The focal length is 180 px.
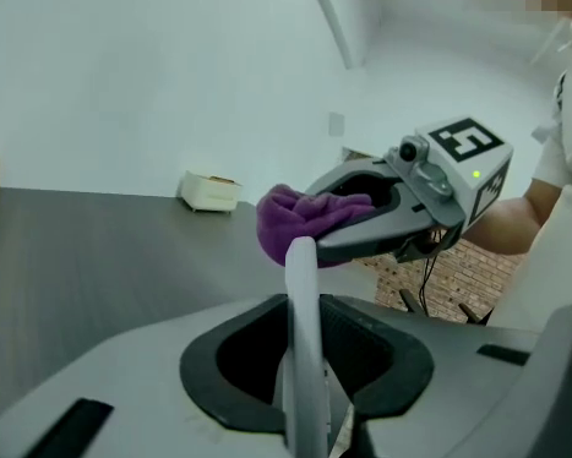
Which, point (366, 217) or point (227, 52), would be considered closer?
point (366, 217)

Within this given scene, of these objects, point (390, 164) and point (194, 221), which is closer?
point (390, 164)

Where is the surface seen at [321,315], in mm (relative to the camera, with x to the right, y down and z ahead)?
(20, 50, 101)

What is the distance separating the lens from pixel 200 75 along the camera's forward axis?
505 millimetres

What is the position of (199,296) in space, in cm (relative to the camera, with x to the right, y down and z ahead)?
(-15.5, 12.4, 31.3)

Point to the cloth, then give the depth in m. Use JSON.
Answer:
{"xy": [299, 217], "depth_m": 0.123}

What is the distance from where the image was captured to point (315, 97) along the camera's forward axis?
3.627 feet

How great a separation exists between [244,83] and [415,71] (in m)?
1.70

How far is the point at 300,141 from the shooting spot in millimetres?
1217

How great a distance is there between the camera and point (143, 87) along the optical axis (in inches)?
15.49

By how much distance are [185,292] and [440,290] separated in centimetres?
196.5

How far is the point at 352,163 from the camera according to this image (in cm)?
17.3

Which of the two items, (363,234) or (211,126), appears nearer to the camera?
(363,234)

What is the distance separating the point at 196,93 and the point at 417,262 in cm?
197.7

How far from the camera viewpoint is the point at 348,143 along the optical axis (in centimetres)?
153.7

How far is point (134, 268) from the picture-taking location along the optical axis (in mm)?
294

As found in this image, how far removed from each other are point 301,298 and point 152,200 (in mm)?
697

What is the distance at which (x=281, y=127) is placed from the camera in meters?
0.99

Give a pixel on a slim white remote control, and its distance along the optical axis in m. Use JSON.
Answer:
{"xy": [301, 336], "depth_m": 0.094}
